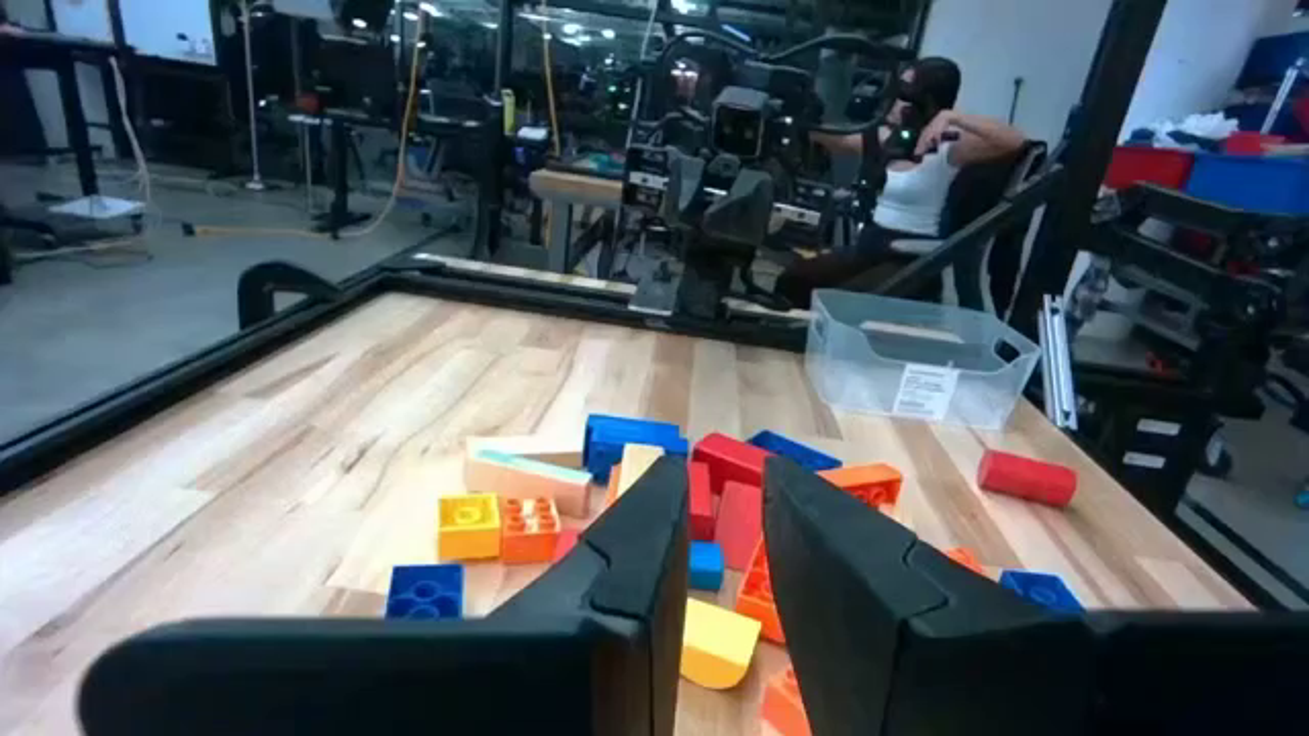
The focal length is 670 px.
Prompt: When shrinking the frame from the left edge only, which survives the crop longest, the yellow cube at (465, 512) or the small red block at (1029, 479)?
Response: the small red block

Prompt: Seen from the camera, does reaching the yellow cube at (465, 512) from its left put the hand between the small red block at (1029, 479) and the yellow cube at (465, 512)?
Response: no

